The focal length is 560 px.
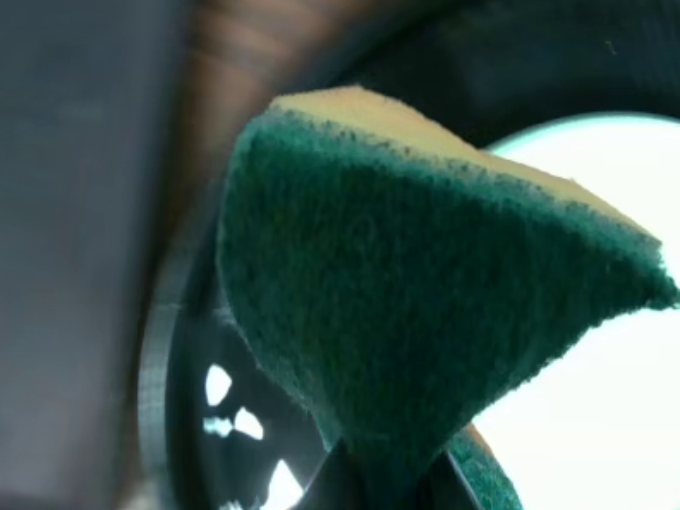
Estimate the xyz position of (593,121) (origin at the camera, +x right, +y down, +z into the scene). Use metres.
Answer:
(0.093, -0.049, 0.198)

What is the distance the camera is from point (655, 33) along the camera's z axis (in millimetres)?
191

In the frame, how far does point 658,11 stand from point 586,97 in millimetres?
38

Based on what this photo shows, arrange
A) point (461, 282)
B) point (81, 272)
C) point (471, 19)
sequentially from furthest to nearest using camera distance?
1. point (81, 272)
2. point (471, 19)
3. point (461, 282)

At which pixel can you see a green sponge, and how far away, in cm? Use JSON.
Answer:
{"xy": [419, 285], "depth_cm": 7.4}

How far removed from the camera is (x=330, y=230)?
7.7 cm

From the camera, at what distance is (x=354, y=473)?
0.255 ft

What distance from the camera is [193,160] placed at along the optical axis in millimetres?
204

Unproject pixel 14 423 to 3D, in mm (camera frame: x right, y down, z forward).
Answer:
(-125, 65, 224)

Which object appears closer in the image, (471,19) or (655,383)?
(471,19)

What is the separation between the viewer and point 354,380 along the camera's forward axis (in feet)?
0.259

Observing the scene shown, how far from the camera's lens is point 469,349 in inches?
2.99

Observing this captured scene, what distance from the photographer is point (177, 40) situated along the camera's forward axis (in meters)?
0.197

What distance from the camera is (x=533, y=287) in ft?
0.243

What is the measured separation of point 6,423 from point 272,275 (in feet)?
0.638

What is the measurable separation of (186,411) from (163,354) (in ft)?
0.079

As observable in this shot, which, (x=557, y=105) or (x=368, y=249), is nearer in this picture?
(x=368, y=249)

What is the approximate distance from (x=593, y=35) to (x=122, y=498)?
0.830 ft
